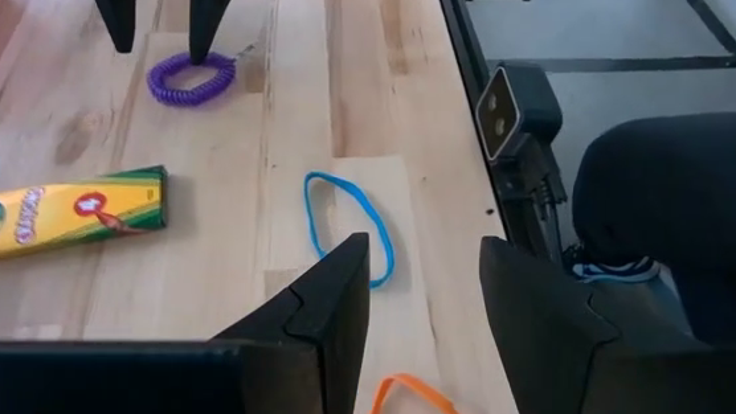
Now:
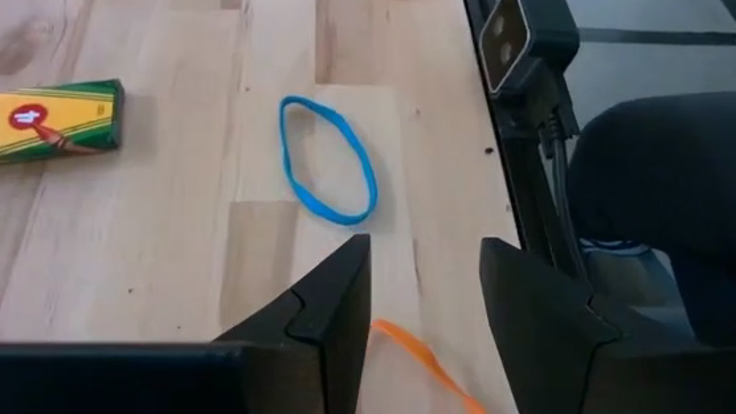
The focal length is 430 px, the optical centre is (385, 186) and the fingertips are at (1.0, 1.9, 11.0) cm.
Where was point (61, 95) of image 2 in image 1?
[116, 183]
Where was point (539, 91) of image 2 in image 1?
[530, 161]
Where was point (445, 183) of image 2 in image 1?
[453, 243]
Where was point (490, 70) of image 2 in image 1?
[487, 139]
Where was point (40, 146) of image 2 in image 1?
[101, 230]
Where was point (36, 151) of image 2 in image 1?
[97, 234]
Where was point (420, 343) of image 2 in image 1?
[438, 393]
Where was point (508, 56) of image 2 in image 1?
[502, 129]
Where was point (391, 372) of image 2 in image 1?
out of view
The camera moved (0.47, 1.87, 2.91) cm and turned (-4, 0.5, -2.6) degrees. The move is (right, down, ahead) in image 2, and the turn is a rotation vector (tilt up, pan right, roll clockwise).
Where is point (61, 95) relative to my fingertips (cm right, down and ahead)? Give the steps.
Match in image 1: (116, 183)
Lens distortion: small
Corrected for the turn = (116, 183) rotated by (4, -0.5, 2.6) degrees = (111, 140)
Shift in x = 111 - 61 = 50 px
Pixels from centre = 111 - 385 = -274 px
Depth = (focal length * move right - pixels from centre * move ahead) / shift = (430 * 0.47 - (-274) * 2.91) / 50 = (202.1 - (-797.34)) / 50 = 999.44 / 50 = 20.0 cm
Right of the camera ~ -15.3 cm
Down from the camera ~ -4.3 cm
From the fingertips = (right, down, depth) - fingertips = (-15.3, -4.3, 20.0) - (1.0, 1.9, 11.0) = (-16.3, -6.2, 9.0) cm
Is that point where the fingertips would close? no
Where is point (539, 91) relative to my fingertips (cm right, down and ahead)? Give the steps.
Match in image 1: (530, 161)
Lens distortion: small
Corrected for the turn = (530, 161) rotated by (4, -0.5, 2.6) degrees = (528, 137)
Shift in y = 137 - 91 = 46 px
Pixels from centre = 137 - 186 = -49 px
Depth = (focal length * move down - pixels from centre * move ahead) / shift = (430 * 1.87 - (-49) * 2.91) / 46 = (804.1 - (-142.59)) / 46 = 946.69 / 46 = 20.6 cm
Right of the camera = (x - centre x) * depth / focal length = (539 - 385) * 20.6 / 430 = 7.4 cm
Down from the camera = (y - centre y) * depth / focal length = (91 - 186) * 20.6 / 430 = -4.6 cm
From the fingertips = (right, down, depth) - fingertips = (7.4, -4.6, 20.6) - (1.0, 1.9, 11.0) = (6.4, -6.5, 9.6) cm
Is that point where the fingertips would close? no
